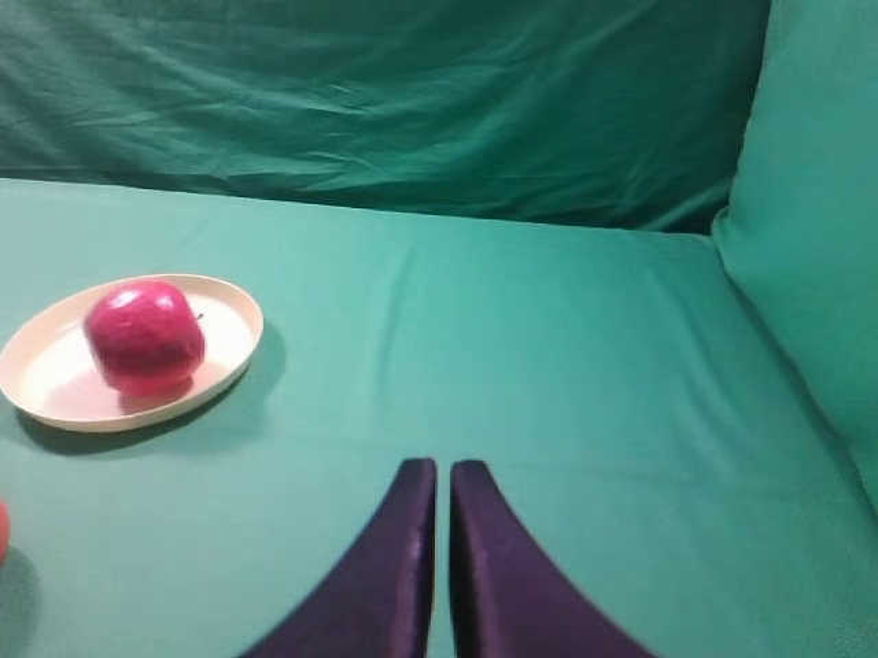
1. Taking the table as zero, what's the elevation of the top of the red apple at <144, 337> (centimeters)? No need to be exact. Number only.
8
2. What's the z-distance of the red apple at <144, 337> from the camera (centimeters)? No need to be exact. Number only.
45
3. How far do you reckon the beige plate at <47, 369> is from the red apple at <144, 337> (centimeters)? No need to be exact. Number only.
12
